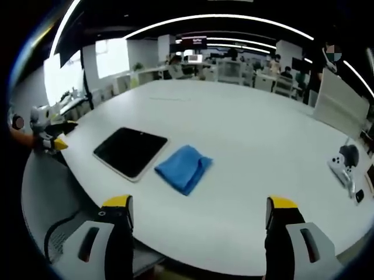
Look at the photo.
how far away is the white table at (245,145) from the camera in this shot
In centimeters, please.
That's 33 cm.
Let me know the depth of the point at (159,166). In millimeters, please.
The point at (159,166) sits about 257 mm away.
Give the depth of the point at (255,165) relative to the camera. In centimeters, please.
It's 27 cm away.
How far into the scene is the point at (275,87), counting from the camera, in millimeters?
Close to 2202 mm.
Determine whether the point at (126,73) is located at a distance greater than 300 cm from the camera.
Yes.
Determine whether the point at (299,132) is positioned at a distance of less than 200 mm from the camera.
No.
